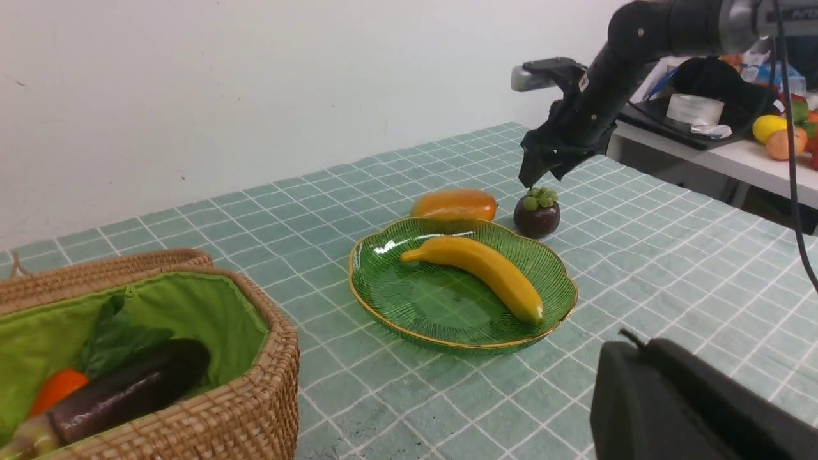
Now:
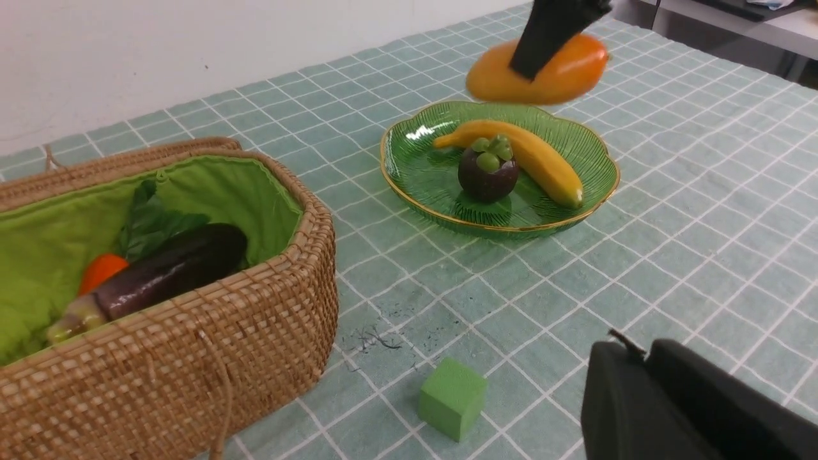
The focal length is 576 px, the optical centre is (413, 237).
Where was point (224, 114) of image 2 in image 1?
[197, 223]
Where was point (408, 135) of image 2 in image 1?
[376, 249]
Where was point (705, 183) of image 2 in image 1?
[658, 302]
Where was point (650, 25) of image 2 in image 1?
[604, 151]
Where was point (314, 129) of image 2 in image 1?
[285, 240]
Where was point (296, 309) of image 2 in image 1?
[256, 433]
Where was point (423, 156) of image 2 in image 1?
[390, 270]
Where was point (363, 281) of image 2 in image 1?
[325, 398]
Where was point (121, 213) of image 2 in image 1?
[85, 327]
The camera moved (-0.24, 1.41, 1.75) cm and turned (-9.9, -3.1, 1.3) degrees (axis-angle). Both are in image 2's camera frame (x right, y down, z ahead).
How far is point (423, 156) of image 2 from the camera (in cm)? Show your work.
Same point in image 1: (390, 270)
Lens distortion: small
Corrected for the turn = (390, 270) rotated by (9.9, 3.1, -1.3) degrees = (421, 170)
Shift in y = 170 − 156 = 14 px
Pixels from centre = 170 − 237 = -67 px
Depth = (focal length × move down − pixels from centre × move ahead) / shift = (576 × 1.41 − (-67) × 1.75) / 14 = (812.16 − (-117.25)) / 14 = 929.41 / 14 = 66.4 cm
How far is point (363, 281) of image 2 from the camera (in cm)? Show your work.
Same point in image 1: (325, 398)
Lens distortion: small
Corrected for the turn = (325, 398) rotated by (9.9, 3.1, -1.3) degrees = (361, 295)
Shift in y = 295 − 281 = 14 px
Pixels from centre = 295 − 237 = 58 px
Depth = (focal length × move down − pixels from centre × move ahead) / shift = (576 × 1.41 − 58 × 1.75) / 14 = (812.16 − 101.5) / 14 = 710.66 / 14 = 50.8 cm
